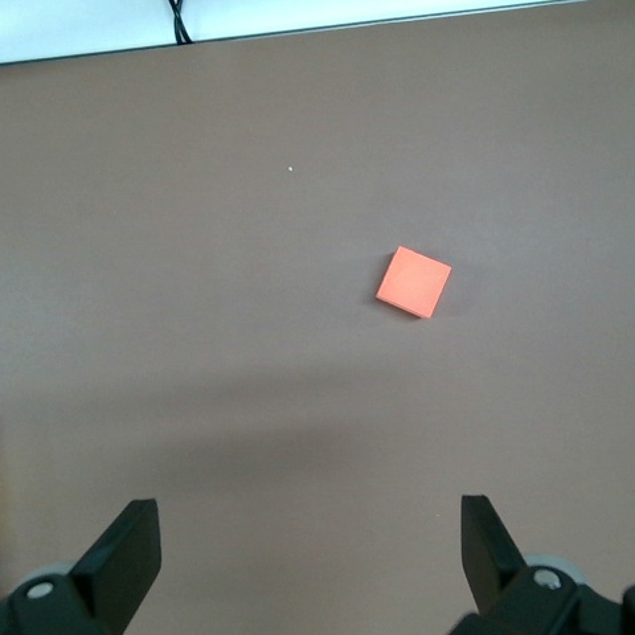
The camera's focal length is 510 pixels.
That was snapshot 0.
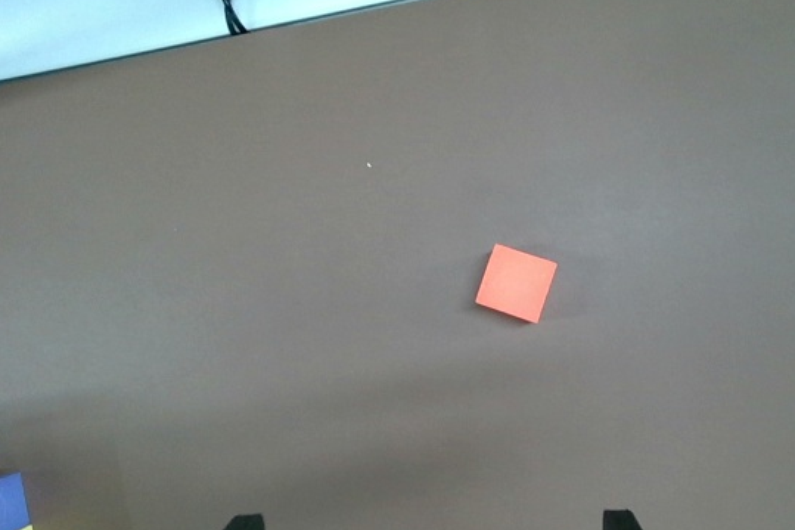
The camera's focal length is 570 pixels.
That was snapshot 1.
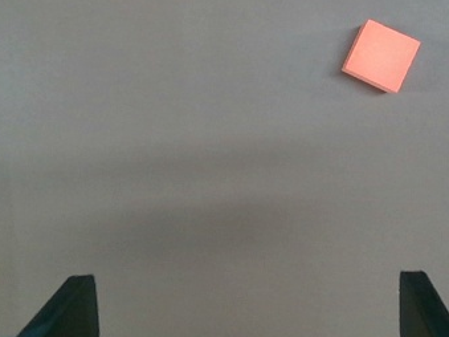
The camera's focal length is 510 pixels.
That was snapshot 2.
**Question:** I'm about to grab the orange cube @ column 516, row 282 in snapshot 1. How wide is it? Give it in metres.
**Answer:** Around 0.065 m across.

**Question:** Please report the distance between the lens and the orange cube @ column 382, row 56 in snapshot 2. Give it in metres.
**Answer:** The orange cube @ column 382, row 56 in snapshot 2 sits about 0.551 m away.

